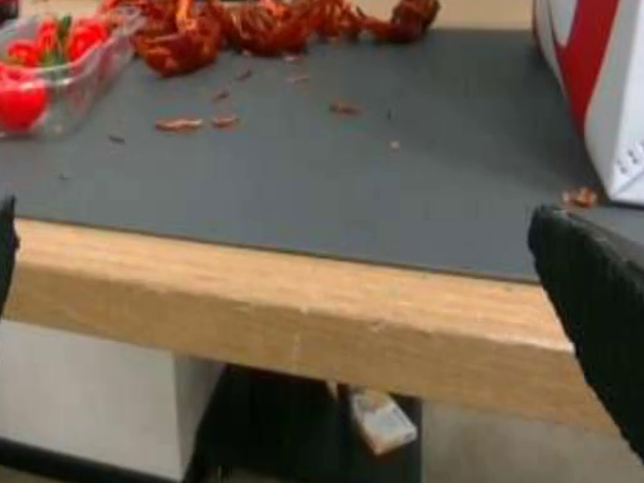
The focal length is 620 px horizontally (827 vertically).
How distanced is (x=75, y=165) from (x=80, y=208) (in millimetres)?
52

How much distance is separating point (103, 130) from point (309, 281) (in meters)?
0.194

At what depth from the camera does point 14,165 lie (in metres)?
0.327

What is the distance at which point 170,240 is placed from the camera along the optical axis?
0.881 feet

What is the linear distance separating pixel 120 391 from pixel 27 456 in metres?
0.273

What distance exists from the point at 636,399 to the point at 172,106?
356mm

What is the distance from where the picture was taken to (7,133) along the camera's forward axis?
358 mm

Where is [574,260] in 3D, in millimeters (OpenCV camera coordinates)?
(43, 2, 117)

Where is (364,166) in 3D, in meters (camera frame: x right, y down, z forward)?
(0.020, -0.030, 0.338)

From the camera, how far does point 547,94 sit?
17.65 inches

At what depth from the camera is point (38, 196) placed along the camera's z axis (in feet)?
0.971

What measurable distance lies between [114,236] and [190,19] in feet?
0.871

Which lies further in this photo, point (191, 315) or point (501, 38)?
point (501, 38)

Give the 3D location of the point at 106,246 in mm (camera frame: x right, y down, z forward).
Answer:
(-95, 2, 261)

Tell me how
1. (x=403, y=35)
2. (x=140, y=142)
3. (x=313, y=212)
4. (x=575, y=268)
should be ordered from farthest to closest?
(x=403, y=35)
(x=140, y=142)
(x=313, y=212)
(x=575, y=268)

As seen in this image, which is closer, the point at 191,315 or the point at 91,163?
the point at 191,315

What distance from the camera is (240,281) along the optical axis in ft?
0.801

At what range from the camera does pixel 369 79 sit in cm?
47.8

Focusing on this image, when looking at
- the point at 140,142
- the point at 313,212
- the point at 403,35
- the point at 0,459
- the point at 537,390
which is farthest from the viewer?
the point at 0,459

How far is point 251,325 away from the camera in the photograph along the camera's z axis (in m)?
0.237

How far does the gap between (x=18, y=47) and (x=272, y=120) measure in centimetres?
20.2

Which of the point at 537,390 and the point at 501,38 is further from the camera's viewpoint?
the point at 501,38

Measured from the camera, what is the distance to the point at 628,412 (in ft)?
0.345
